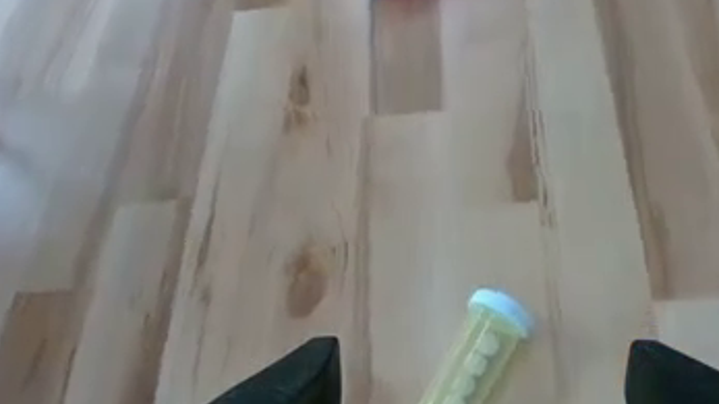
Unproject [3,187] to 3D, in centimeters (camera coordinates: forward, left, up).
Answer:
(39.9, 19.7, 0.7)

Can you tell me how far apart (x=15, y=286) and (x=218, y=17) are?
201mm

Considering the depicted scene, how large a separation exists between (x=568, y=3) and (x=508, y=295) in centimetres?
19.0

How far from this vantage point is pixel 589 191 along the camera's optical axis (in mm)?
309

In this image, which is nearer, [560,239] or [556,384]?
[556,384]

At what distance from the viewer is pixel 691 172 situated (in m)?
0.302

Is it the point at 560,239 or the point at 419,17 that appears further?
the point at 419,17

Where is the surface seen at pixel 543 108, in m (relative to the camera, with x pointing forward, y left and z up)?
(0.344, -0.096, 0.048)

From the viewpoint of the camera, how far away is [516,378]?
0.267 m

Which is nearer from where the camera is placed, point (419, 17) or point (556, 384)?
point (556, 384)

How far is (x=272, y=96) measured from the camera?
1.291ft

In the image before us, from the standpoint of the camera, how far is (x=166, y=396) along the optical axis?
0.986ft

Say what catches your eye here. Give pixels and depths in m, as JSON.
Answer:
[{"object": "yellow-green bottle", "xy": [469, 371], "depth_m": 0.274}]

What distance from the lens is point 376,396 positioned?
0.277 metres

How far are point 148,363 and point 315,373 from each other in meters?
0.246

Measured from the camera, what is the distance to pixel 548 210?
0.309m

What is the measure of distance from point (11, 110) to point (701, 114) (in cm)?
39.6

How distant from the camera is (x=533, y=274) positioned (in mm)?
292
